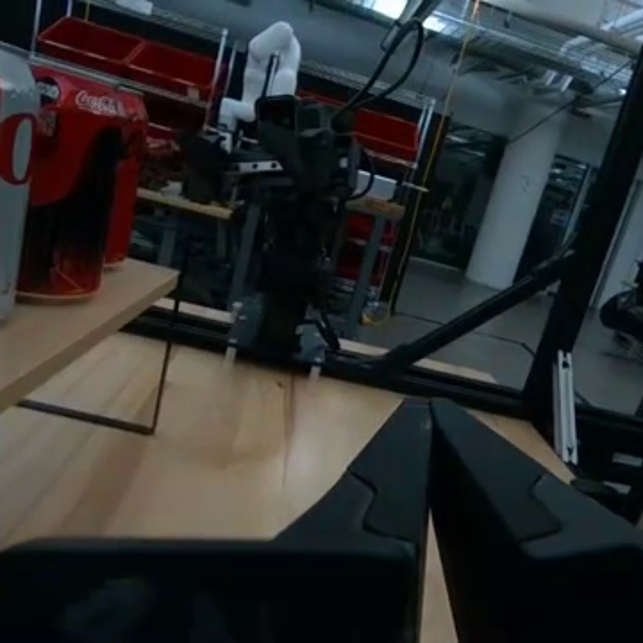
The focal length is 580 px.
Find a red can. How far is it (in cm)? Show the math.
Location: (79, 141)
Edges: (65, 299), (82, 78)
Span in pixels = sqrt((82 - 65)^2 + (299 - 78)^2) = 222 px
Physical span ≈ 11.5 cm
Depth = focal length * physical span / span in pixels = 580 * 11.5 / 222 = 30.0 cm
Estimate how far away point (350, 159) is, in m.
0.553
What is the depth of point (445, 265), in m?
5.199
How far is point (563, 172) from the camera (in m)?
5.087
